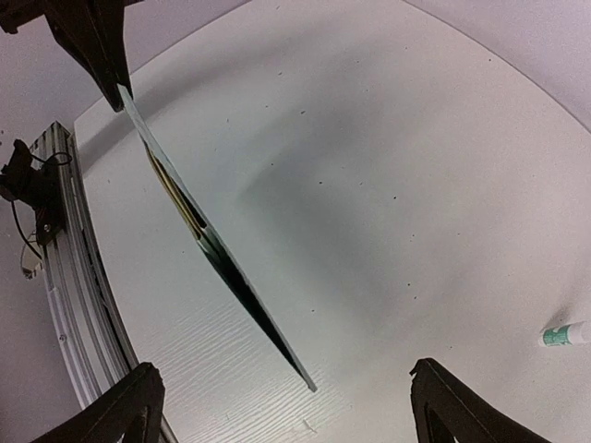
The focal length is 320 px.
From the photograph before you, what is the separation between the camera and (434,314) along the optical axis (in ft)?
0.962

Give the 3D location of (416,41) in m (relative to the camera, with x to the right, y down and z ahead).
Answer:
(0.216, -0.306, 0.448)

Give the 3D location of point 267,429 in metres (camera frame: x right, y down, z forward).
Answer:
(-0.023, 0.217, 0.283)

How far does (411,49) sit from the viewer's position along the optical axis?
0.442m

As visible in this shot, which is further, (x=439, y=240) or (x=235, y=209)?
(x=235, y=209)

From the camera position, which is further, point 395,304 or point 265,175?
point 265,175

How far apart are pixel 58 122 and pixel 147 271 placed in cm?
47.3

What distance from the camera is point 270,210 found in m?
0.379

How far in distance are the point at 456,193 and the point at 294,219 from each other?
195mm

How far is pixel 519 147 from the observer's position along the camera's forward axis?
339 mm

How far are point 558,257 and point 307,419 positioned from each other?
0.335 meters

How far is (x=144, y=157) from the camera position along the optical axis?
46.9 centimetres

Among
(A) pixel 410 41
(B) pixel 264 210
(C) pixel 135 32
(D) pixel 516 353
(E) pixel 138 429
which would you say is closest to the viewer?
(E) pixel 138 429

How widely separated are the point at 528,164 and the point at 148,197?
52.9 cm

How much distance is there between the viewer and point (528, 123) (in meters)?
0.348

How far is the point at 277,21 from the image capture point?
543 millimetres

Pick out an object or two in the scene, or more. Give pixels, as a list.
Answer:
- letter (182, 200)

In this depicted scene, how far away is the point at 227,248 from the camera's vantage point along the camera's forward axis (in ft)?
1.223
